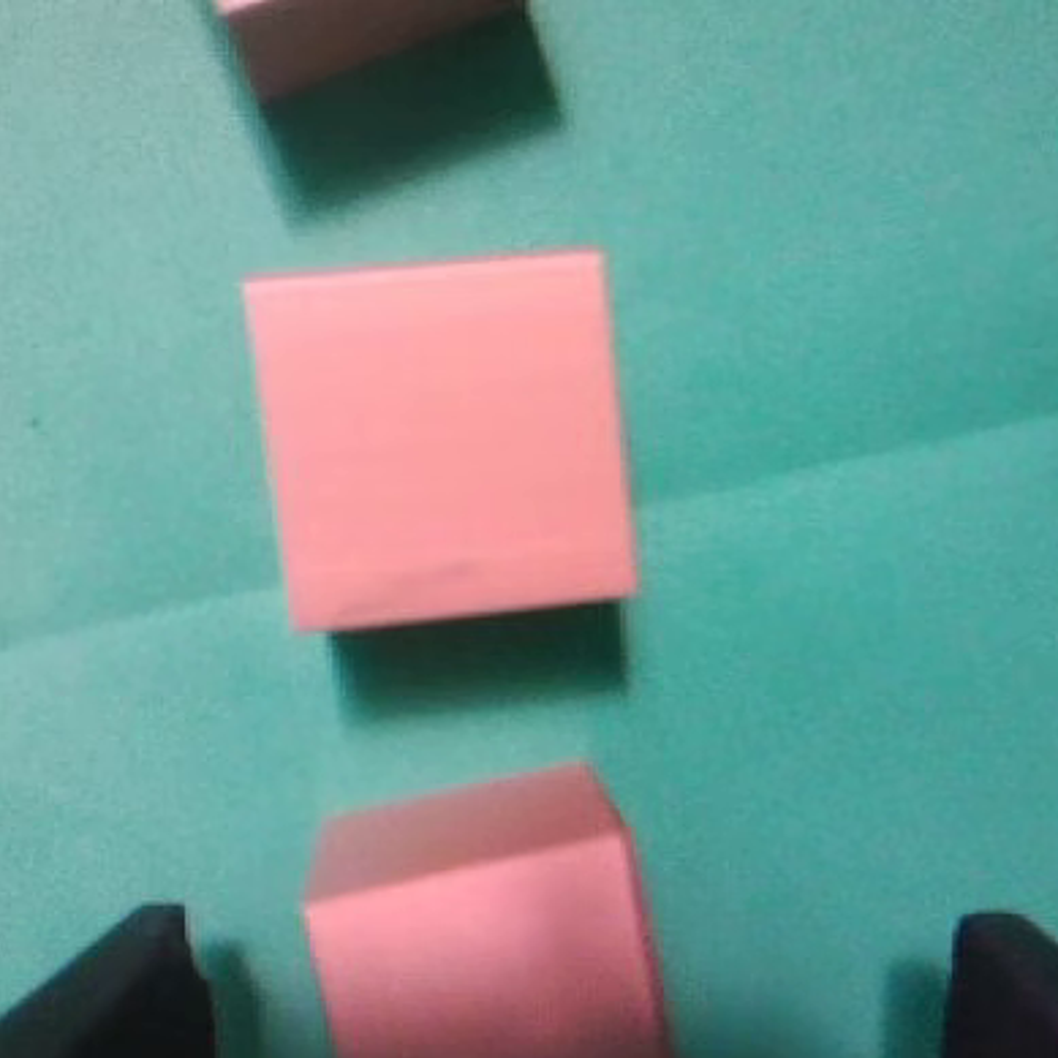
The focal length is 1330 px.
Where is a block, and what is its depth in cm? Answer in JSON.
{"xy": [295, 42], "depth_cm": 12.0}
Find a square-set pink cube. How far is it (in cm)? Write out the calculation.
Location: (477, 923)
Edge pixels: (334, 1027), (653, 957)
Span in pixels = √((653 − 334)² + (1027 − 957)²) = 327 px
Real span ≈ 2.8 cm
Distance from the camera = focal length × real span / span in pixels = 1330 × 2.8 / 327 = 11.4 cm
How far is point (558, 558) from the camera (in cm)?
11.2
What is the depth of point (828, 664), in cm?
14.8
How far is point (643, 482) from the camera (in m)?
0.143
